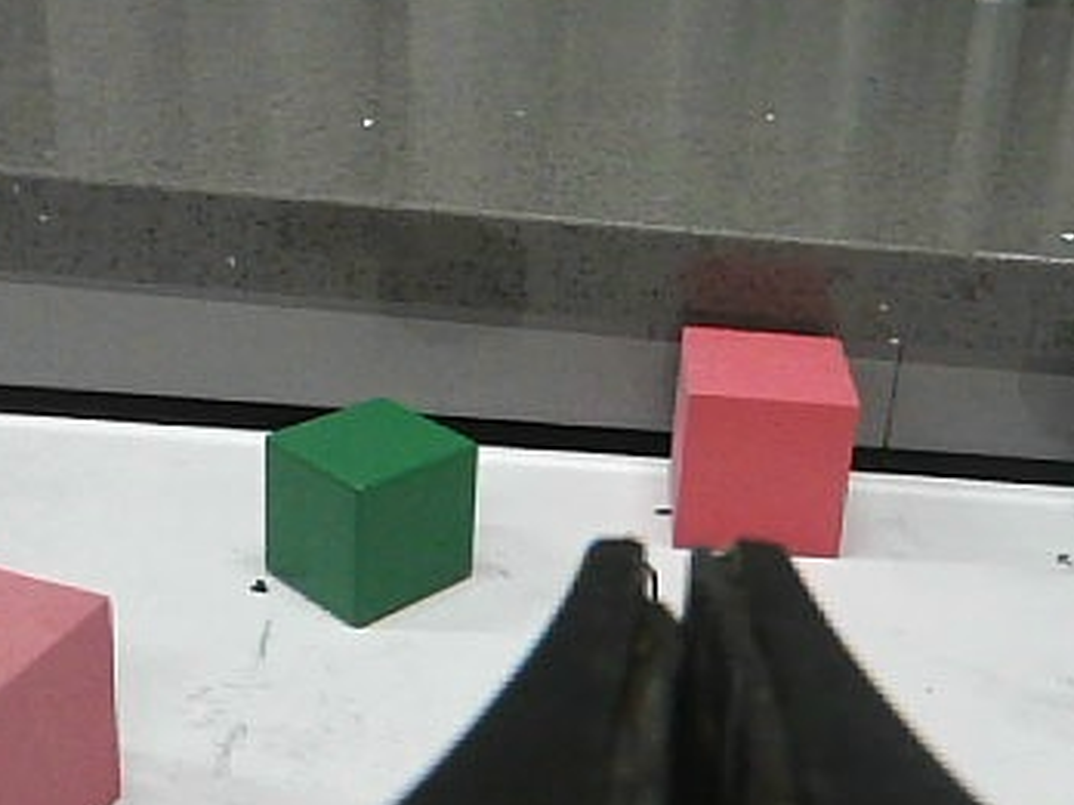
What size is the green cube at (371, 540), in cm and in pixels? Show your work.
Actual size ≈ 7.0 cm
Endpoints: (371, 402), (371, 618)
Size in the image = 618 − 402 = 216 px
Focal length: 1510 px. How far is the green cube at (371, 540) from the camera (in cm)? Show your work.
Depth = focal length × actual size ÷ size in the image = 1510 × 7.0 ÷ 216 = 48.9 cm
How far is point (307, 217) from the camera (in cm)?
55.1
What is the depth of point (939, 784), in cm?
8.4
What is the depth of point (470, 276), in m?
0.562
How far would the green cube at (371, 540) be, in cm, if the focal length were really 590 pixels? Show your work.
Depth = focal length × actual size ÷ size in the image = 590 × 7.0 ÷ 216 = 19.1 cm
